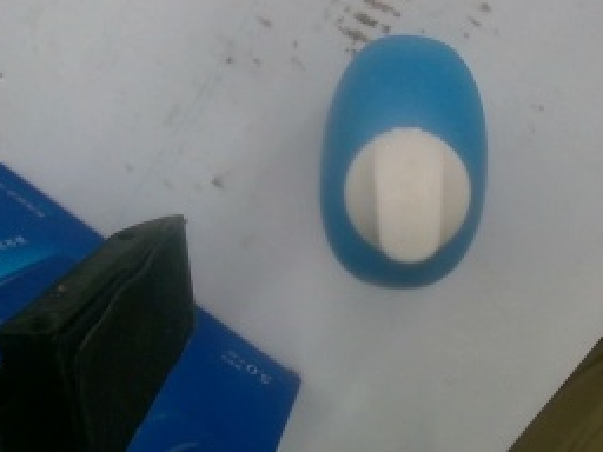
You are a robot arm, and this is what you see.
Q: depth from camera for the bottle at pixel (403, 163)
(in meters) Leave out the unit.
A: 0.124
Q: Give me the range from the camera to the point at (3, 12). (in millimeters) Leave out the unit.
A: 335
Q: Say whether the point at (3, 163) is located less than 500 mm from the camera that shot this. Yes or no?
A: yes
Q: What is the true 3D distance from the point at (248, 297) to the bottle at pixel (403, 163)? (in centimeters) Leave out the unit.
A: 23.2
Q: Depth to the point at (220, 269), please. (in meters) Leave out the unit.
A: 0.340
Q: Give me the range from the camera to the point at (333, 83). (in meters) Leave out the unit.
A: 0.311
